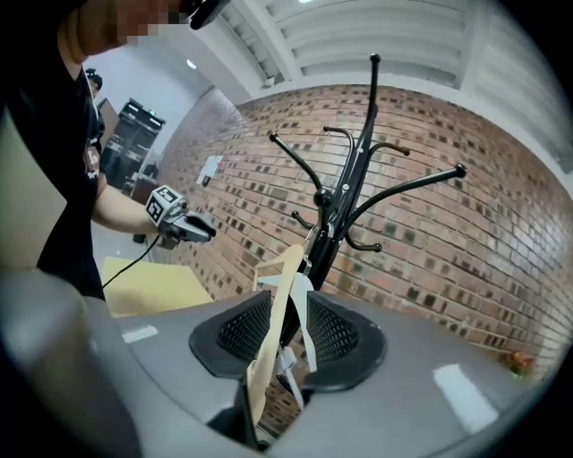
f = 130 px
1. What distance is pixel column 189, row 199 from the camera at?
1155mm.
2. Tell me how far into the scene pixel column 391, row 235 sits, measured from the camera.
425mm.
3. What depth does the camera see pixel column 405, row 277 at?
372mm.
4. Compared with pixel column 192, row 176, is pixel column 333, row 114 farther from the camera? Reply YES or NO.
NO.
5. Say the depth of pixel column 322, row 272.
241mm.
